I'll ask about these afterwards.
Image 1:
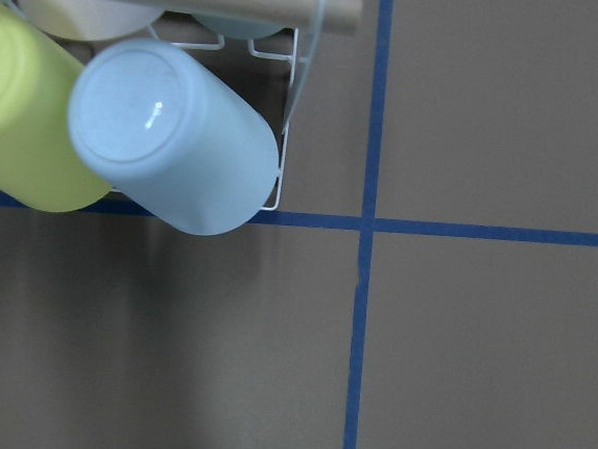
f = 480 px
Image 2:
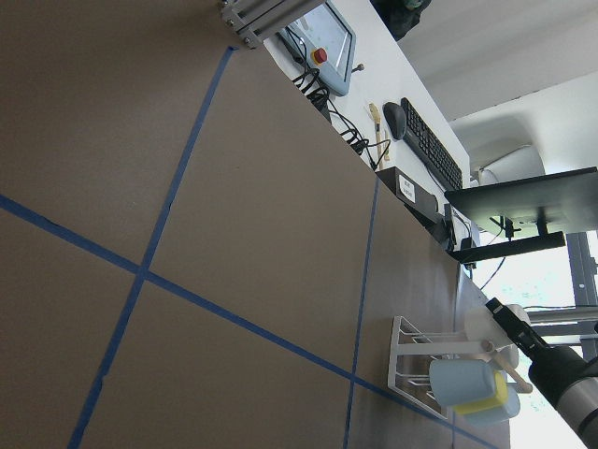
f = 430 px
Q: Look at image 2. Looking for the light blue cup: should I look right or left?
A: right
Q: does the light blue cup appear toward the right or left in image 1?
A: left
